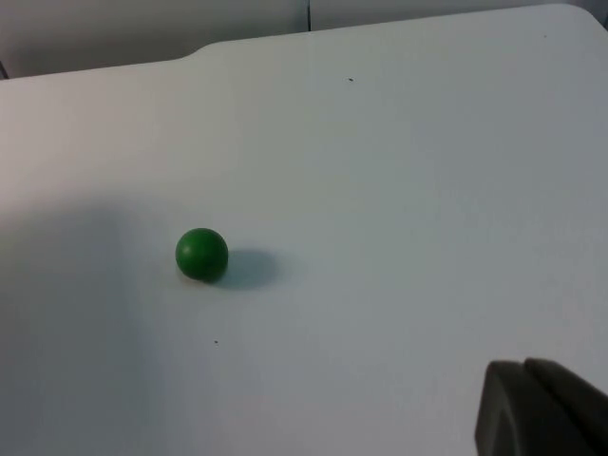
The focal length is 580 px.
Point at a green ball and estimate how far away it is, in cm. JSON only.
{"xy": [201, 251], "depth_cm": 45.3}
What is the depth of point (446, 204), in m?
0.529
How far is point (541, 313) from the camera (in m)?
0.449
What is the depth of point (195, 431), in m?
0.399
